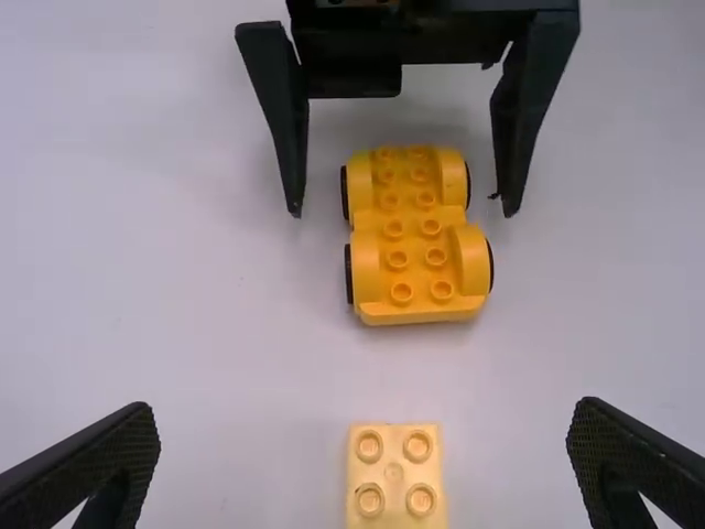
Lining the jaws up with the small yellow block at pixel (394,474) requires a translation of 0.010 metres right and 0.047 metres down.
